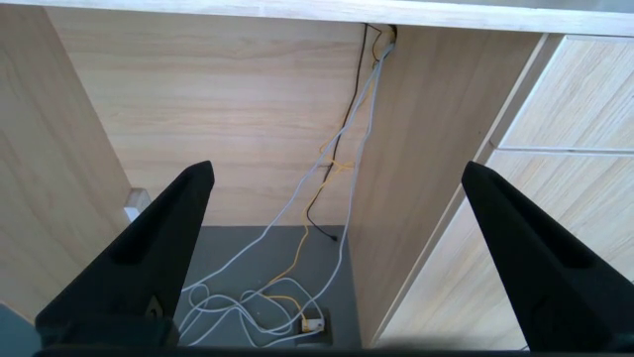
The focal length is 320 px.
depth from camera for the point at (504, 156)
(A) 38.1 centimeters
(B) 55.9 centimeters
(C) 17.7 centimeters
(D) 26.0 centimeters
A
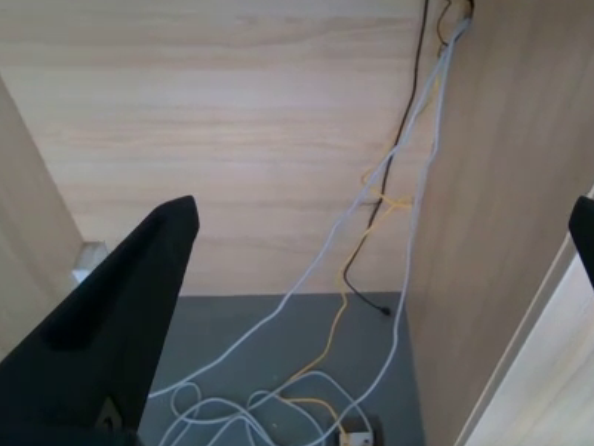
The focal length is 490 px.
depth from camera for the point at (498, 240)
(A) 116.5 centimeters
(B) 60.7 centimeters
B
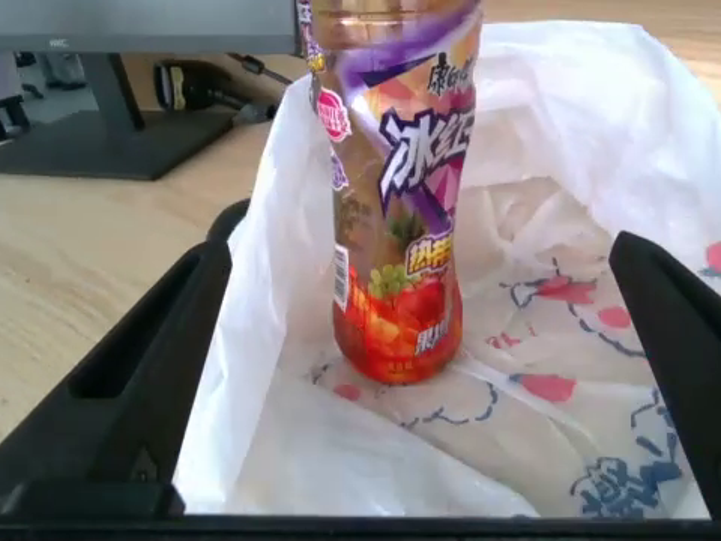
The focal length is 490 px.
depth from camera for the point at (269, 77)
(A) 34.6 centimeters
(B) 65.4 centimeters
B
